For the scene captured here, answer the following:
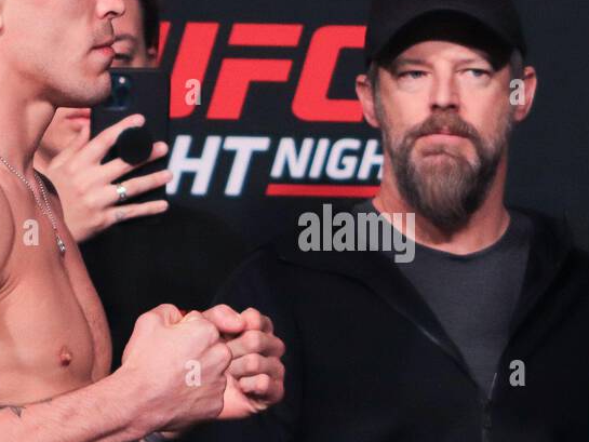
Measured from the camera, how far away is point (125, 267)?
2922 mm

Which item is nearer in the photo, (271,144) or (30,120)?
(30,120)

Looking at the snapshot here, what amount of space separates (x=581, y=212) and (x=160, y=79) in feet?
2.93

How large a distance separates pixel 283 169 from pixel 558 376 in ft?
3.07

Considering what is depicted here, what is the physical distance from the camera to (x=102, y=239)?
2.90 m

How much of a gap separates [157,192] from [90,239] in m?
0.33

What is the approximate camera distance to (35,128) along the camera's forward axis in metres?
2.26

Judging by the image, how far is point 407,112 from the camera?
8.61 ft

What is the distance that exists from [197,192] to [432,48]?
29.0 inches

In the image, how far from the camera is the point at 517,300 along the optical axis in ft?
8.24

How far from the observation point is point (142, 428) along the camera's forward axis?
6.66ft

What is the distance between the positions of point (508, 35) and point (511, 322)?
1.61 feet

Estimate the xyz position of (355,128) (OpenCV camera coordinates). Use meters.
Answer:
(0.12, -0.19, 3.22)

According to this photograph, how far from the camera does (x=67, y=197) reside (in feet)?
9.10

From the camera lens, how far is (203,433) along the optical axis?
8.05 ft

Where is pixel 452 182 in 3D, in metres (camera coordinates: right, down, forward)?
(0.25, -0.06, 2.52)

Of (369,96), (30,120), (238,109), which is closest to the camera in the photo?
(30,120)

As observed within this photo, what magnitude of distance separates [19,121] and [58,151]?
2.56 feet

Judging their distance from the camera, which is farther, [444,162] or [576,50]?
[576,50]

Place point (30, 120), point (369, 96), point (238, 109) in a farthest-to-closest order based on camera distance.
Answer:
point (238, 109), point (369, 96), point (30, 120)

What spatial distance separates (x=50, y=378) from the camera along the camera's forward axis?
2099 mm

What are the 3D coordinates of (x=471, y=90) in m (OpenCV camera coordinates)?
(0.29, -0.22, 2.63)

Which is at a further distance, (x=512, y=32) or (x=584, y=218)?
(x=584, y=218)
